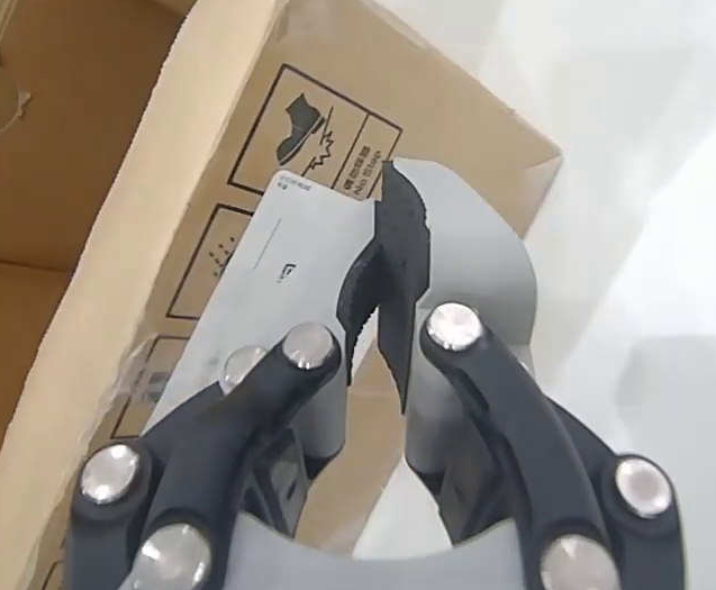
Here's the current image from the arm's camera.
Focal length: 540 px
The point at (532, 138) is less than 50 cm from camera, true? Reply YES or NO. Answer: YES
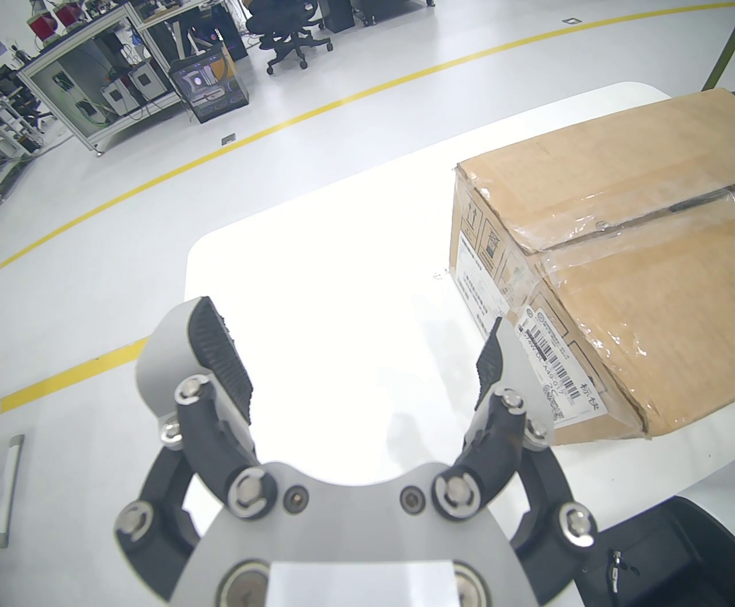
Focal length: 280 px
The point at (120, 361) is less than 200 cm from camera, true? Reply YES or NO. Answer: YES
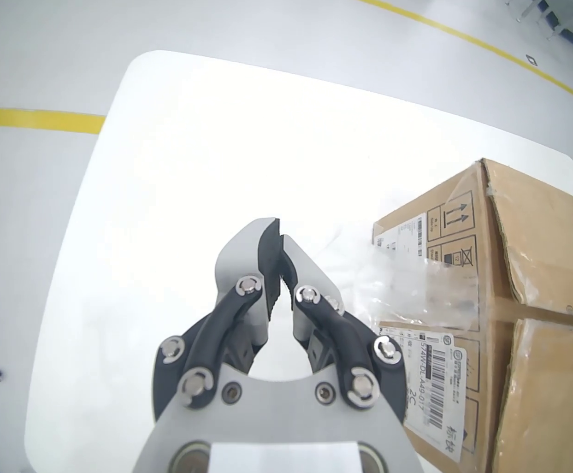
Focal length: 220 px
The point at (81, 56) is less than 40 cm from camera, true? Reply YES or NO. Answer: NO
